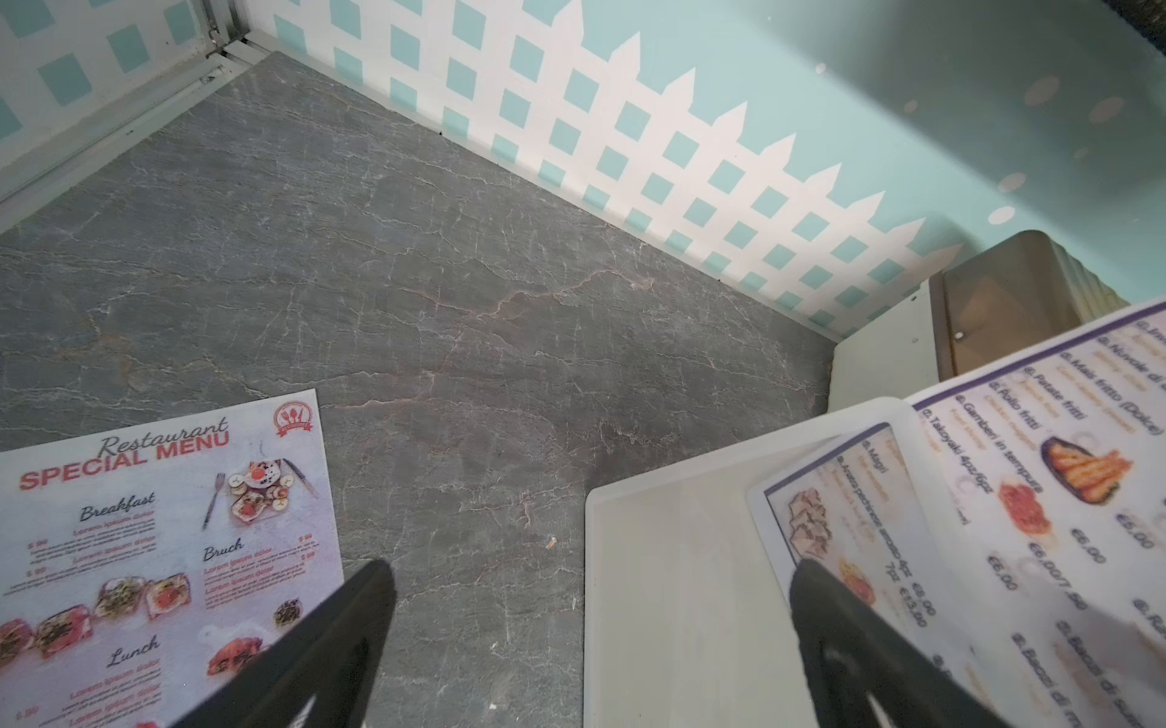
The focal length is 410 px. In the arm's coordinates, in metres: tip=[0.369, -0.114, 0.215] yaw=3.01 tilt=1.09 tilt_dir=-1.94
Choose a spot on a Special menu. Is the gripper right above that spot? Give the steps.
Special menu: at (158, 535)
Spot straight below the gripper: (454, 613)
Error right in the picture ≈ -0.159 m
Error up in the picture ≈ 0.031 m
Picture right, in the arm's axes = (cos(yaw), sin(yaw)) = (cos(3.01), sin(3.01)) = (-0.991, 0.131)
Picture up, in the arm's axes = (-sin(yaw), cos(yaw)) = (-0.131, -0.991)
Move = error right * picture right + error up * picture up = -0.159 * (-0.991, 0.131) + 0.031 * (-0.131, -0.991) = (0.154, -0.052) m
New position = tip + move = (0.369, -0.114) + (0.154, -0.052) = (0.523, -0.166) m
Length of the move = sqrt(0.154^2 + (-0.052)^2) = 0.163 m
Lined up (within 0.02 m)? 0.163 >= 0.02, so no
